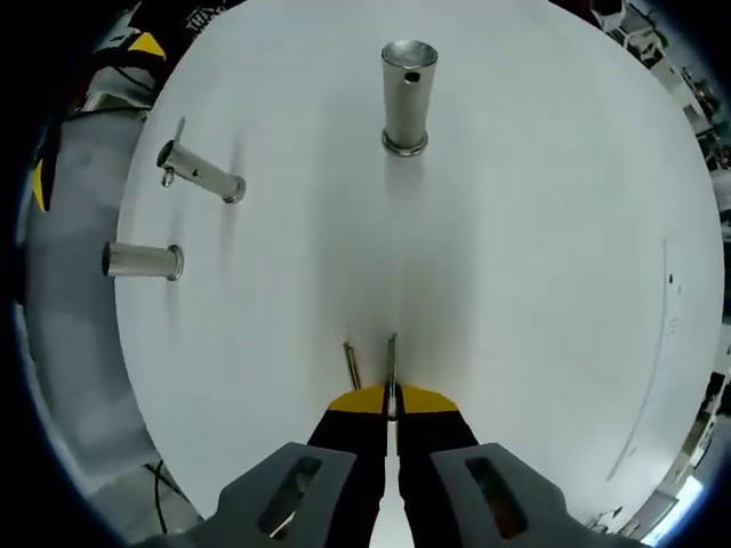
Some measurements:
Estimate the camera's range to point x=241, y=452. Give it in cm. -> 12.7 cm
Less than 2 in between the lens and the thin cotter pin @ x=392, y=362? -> No
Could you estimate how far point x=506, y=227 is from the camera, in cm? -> 11.7 cm
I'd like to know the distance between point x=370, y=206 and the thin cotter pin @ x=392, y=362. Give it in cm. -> 8.2 cm
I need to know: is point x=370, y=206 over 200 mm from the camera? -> No
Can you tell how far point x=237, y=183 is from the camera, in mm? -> 120 mm
